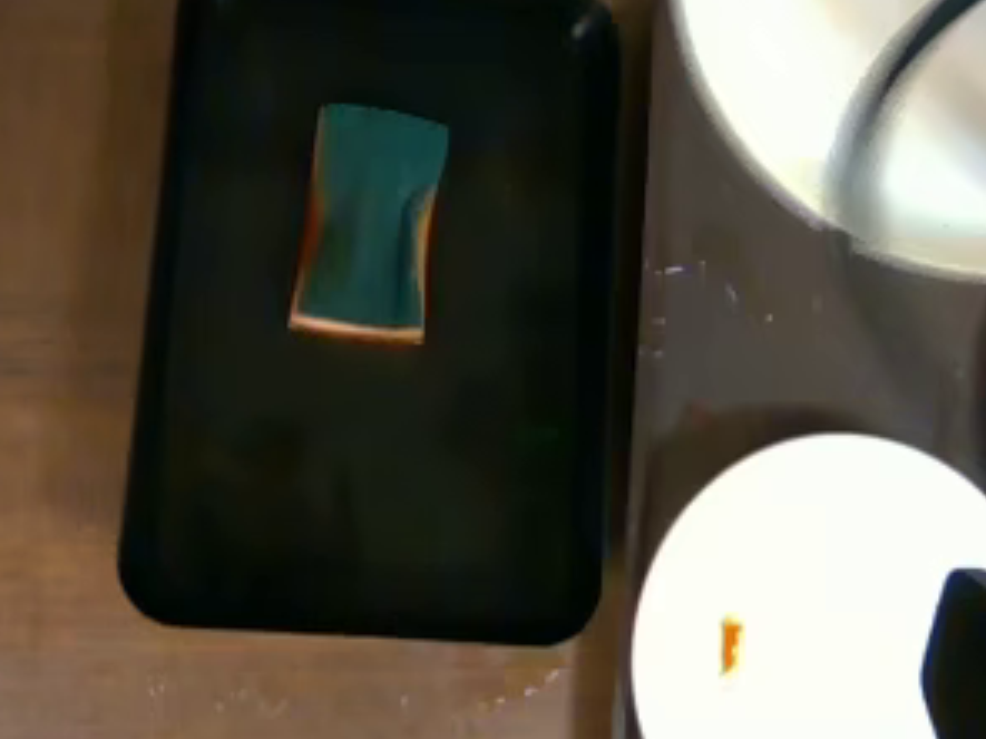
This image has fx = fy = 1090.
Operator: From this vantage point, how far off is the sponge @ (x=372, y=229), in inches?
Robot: 17.7 in
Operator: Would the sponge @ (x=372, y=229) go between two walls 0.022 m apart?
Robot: no
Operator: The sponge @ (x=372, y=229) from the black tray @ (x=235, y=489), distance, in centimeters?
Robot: 12.3 cm
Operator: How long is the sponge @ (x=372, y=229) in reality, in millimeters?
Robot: 98 mm
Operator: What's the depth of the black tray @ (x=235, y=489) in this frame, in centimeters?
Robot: 45.3 cm
